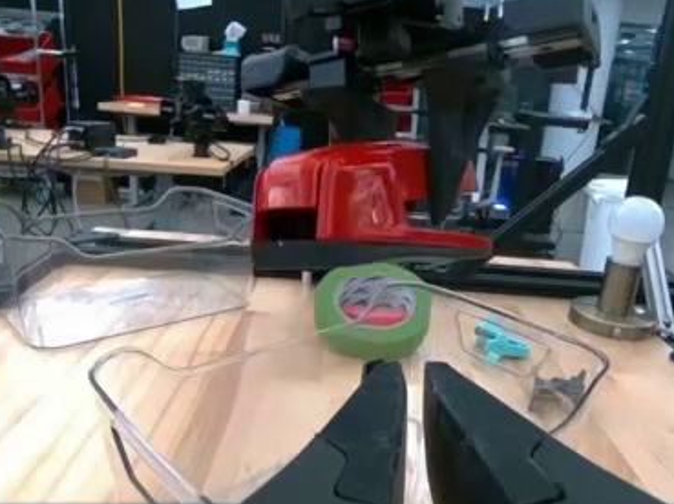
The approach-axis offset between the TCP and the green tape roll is 40 centimeters.
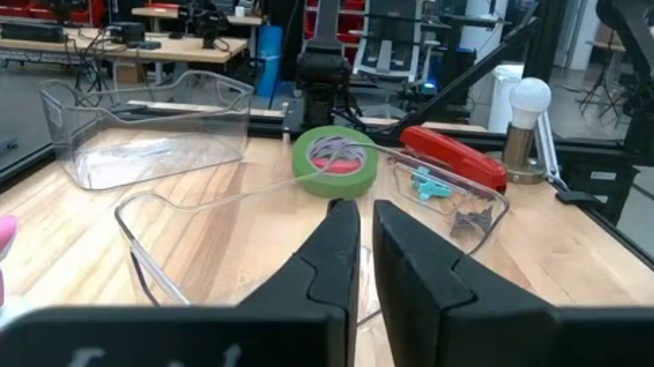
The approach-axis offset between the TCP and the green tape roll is 40 centimeters.
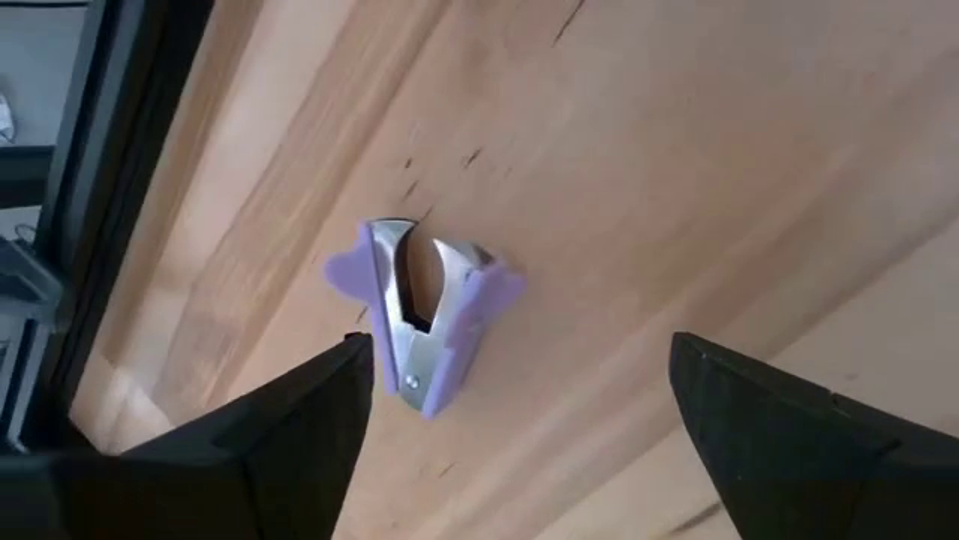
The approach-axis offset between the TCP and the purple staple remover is 2 centimeters.
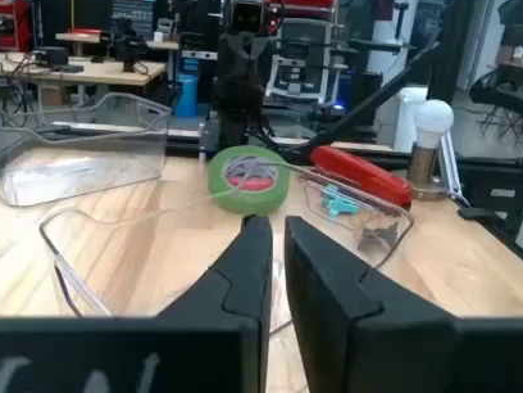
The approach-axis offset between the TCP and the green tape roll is 40 centimeters.
